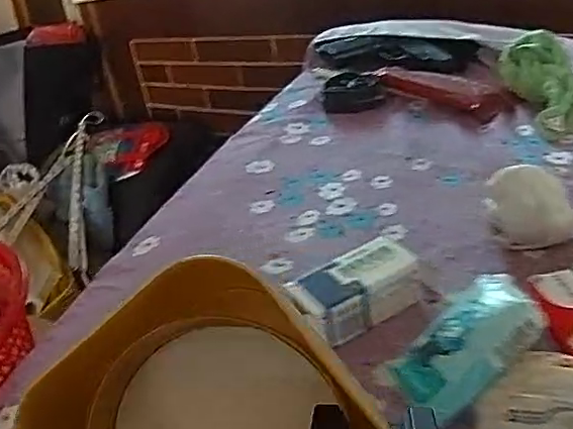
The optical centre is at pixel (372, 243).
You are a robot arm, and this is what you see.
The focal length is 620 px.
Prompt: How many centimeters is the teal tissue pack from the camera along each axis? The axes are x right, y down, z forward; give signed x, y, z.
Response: (4.5, 4.1, 29.2)

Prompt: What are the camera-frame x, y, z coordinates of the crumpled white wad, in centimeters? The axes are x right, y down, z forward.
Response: (11.3, -3.6, 40.3)

